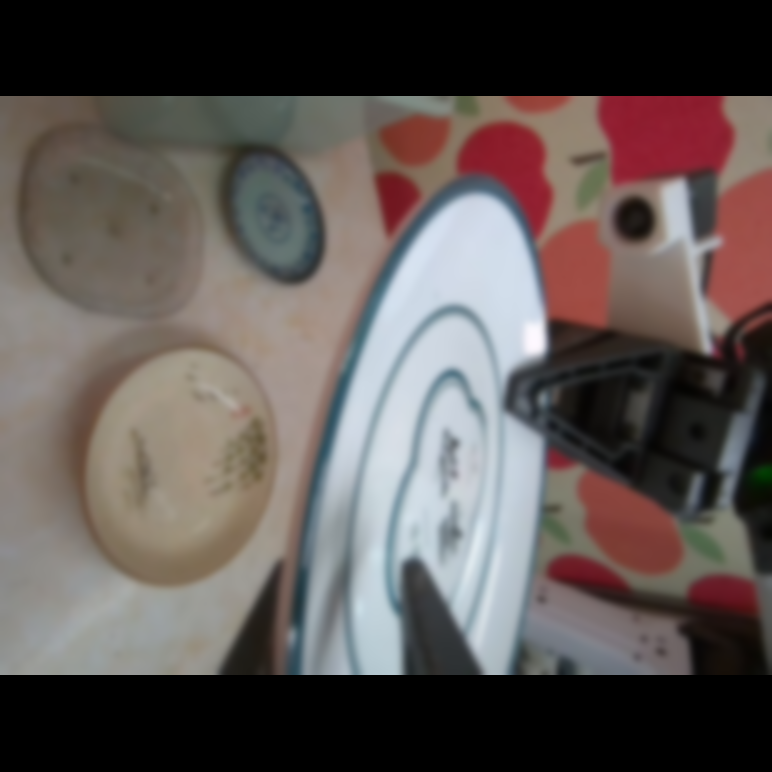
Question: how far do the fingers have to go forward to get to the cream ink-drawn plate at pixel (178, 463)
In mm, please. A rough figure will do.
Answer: 235 millimeters

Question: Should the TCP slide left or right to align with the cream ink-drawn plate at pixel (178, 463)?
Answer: left

